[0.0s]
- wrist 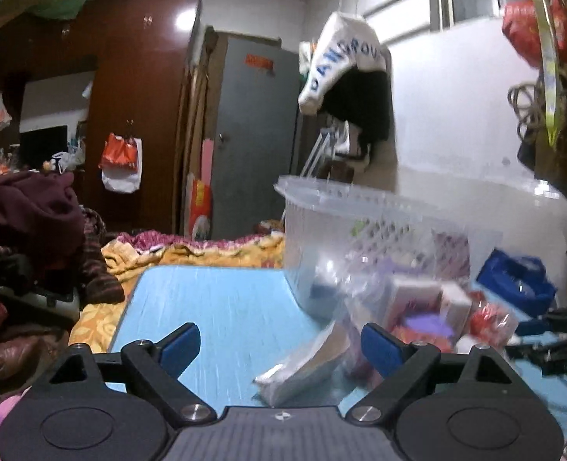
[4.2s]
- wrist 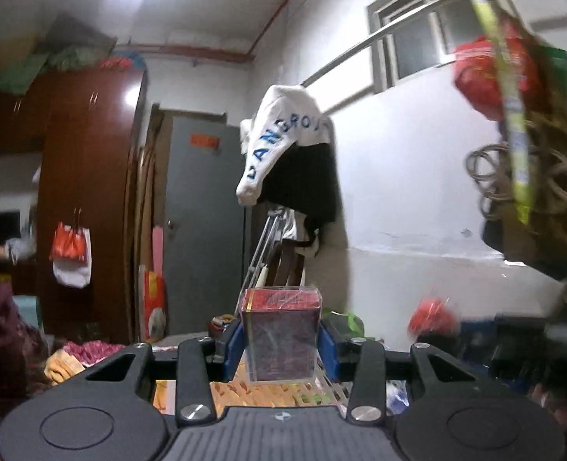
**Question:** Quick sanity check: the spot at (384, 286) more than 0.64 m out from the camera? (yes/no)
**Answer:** yes

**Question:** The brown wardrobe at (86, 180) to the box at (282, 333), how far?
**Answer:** Estimated: 2.33 m.

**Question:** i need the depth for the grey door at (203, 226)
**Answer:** 2.58 m.

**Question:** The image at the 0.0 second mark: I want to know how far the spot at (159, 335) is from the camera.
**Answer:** 0.23 m, roughly.

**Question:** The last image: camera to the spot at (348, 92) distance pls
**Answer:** The depth is 1.31 m.

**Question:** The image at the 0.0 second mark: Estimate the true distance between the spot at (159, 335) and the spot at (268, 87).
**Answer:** Approximately 2.72 m.

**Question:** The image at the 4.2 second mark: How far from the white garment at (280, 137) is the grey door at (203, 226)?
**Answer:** Around 1.62 m.

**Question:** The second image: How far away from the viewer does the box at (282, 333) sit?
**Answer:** I'd say 0.14 m.

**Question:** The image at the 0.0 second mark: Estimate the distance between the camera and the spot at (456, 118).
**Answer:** About 0.93 m from the camera.

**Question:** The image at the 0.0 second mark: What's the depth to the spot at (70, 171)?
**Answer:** About 1.92 m.

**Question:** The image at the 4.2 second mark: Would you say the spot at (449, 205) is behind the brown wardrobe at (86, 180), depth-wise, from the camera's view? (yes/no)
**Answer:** no

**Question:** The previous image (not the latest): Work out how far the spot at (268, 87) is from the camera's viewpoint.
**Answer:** I'd estimate 2.52 m.

